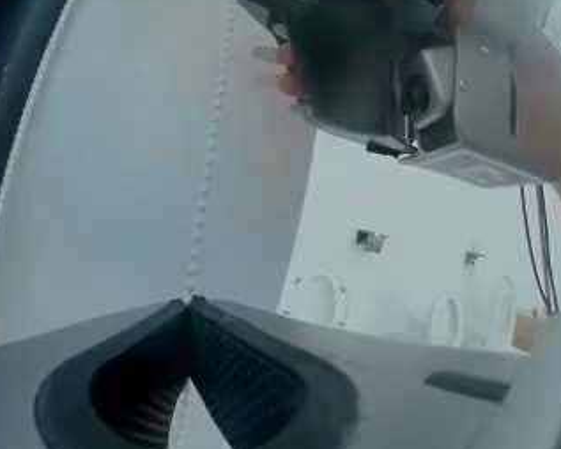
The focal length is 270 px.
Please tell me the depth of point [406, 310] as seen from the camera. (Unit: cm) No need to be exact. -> 201 cm or so.
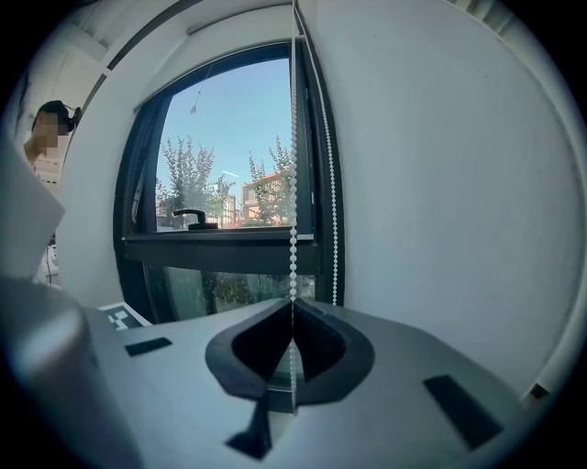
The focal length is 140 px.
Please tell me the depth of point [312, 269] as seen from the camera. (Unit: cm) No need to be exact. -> 27 cm or so.
